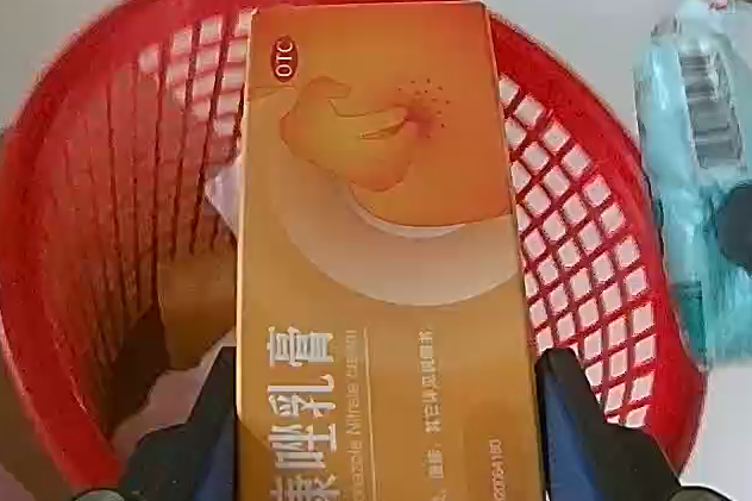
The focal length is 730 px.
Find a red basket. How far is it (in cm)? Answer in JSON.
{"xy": [129, 119], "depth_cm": 21.0}
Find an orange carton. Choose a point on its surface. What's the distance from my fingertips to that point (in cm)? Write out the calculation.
Where the fingertips would meet: pixel (397, 367), depth: about 13.1 cm
Orange carton: pixel (387, 382), depth: about 10.5 cm
Ahead = object depth - fingertip depth = 10.5 - 13.1 = -2.6 cm
Right of the fingertips: about -0.1 cm
Down from the fingertips: about -0.5 cm
Straight-line distance = sqrt(ahead^2 + right^2 + down^2) = sqrt((-2.6)^2 + (-0.1)^2 + (-0.5)^2) = 2.6 cm
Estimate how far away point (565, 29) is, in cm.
173.6
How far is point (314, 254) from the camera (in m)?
0.11
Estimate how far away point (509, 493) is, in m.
0.10
